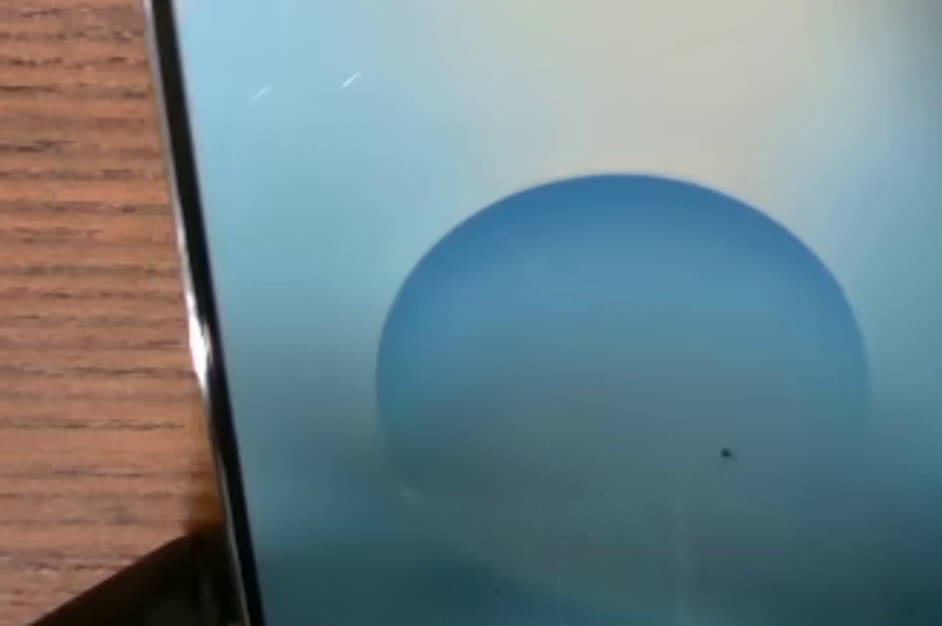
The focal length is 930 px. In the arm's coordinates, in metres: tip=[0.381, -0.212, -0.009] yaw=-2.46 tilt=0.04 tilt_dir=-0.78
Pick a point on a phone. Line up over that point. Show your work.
Phone: at (650, 64)
Where the gripper would land: (595, 588)
Offset right in the picture ≈ 0.004 m
Offset up in the picture ≈ 0.055 m
Picture right, in the arm's axes = (cos(yaw), sin(yaw)) = (cos(-2.46), sin(-2.46)) = (-0.777, -0.630)
Picture up, in the arm's axes = (-sin(yaw), cos(yaw)) = (0.630, -0.777)
Move = offset right * picture right + offset up * picture up = 0.004 * (-0.777, -0.630) + 0.055 * (0.630, -0.777) = (0.032, -0.045) m
Target = tip + move = (0.381, -0.212) + (0.032, -0.045) = (0.413, -0.257) m
Distance to move = sqrt(0.032^2 + (-0.045)^2) = 0.055 m
Already lined up (within 0.02 m)? 0.055 >= 0.02, so no
